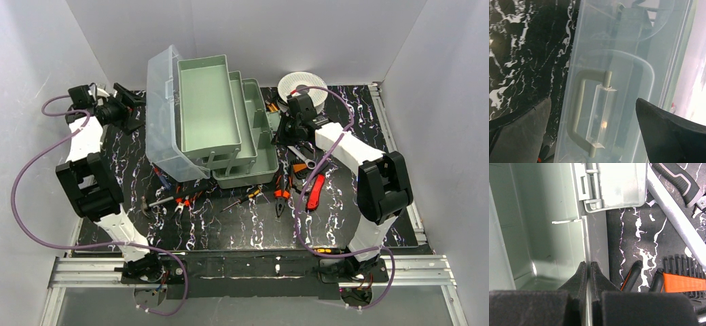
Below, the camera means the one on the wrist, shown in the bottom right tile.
Tell me whether the jaws would still fall short of the silver wrench @ 681,228 once pushed 80 mm along their axis.
No
Is the silver wrench @ 681,228 positioned to the left or right of the gripper in this frame?
Right
